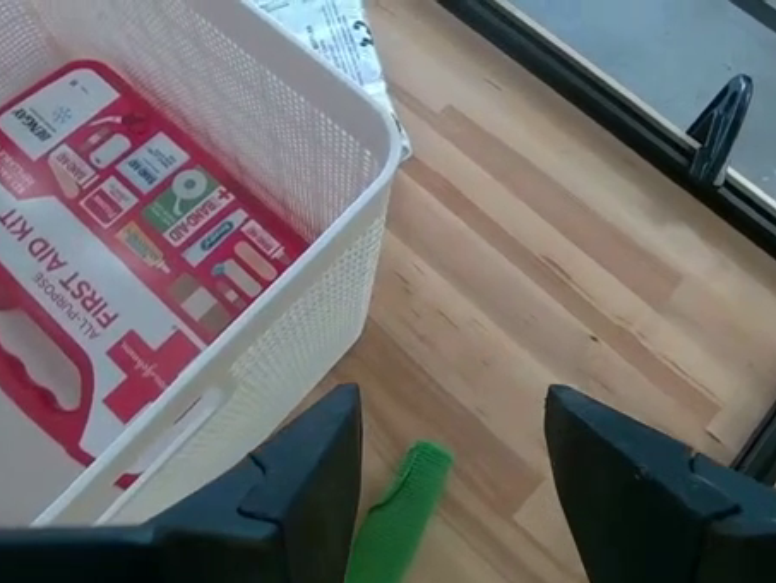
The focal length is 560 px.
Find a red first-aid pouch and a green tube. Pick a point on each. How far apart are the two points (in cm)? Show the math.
Red first-aid pouch: pixel (76, 292), depth ≈ 29.0 cm
Green tube: pixel (399, 522), depth ≈ 33.2 cm
Offset in the image plane ≈ 21.6 cm
Depth offset = 33.2 − 29.0 = 4.2 cm
Total distance = √(offset in the image plane² + depth offset²) = √(21.6² + 4.2²) = 22.0 cm
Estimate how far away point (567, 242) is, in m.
0.399
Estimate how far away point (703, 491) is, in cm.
6.5
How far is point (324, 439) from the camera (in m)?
0.080
